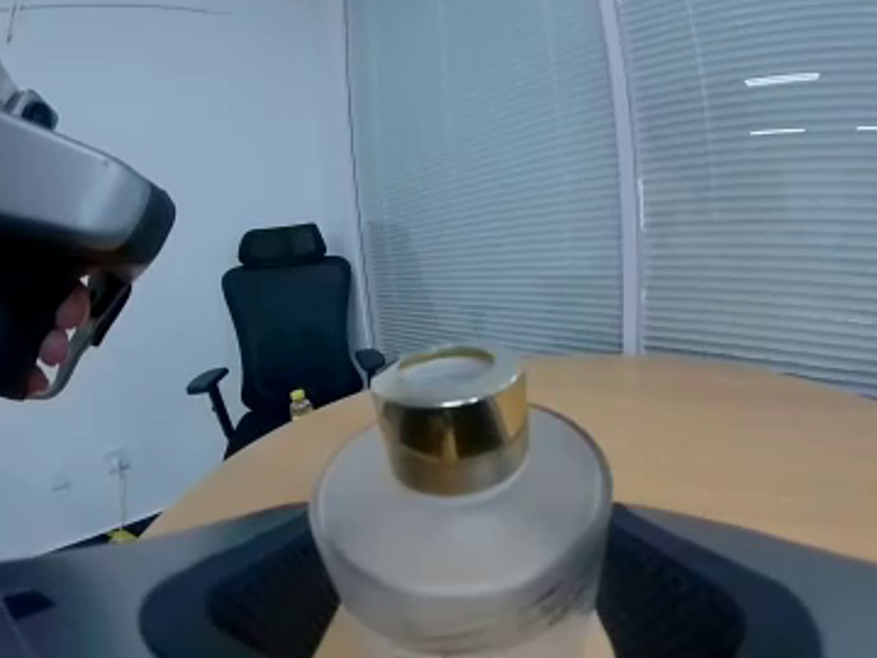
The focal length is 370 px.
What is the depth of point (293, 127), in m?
1.388
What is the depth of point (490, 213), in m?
1.008
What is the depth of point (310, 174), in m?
1.457
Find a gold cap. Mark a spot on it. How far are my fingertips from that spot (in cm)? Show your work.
Where the fingertips would meet: pixel (442, 485), depth ≈ 10.7 cm
Gold cap: pixel (454, 403), depth ≈ 6.7 cm
Ahead = object depth − fingertip depth = 6.7 − 10.7 = -4.0 cm
Right of the fingertips ≈ 0.5 cm
Down from the fingertips ≈ -3.6 cm
Distance = √(ahead² + right² + down²) = √((-4.0)² + 0.5² + (-3.6)²) = 5.4 cm
